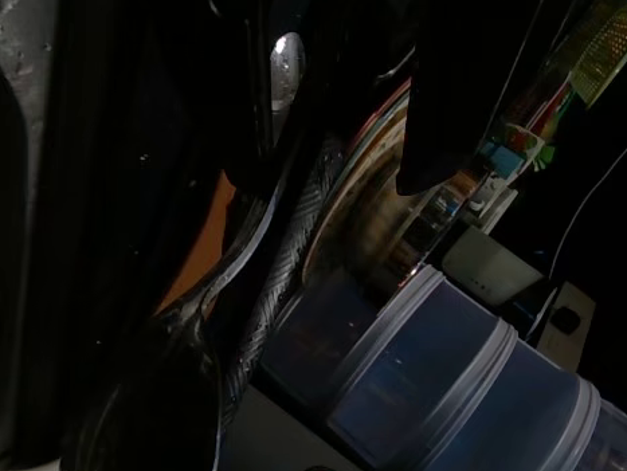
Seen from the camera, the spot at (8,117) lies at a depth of 0.21 m.
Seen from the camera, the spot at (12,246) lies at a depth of 0.26 m.
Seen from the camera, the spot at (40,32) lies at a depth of 0.19 m.
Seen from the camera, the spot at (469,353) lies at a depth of 0.55 m.
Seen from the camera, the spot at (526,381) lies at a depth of 0.57 m.
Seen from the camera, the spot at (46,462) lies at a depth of 0.36 m.
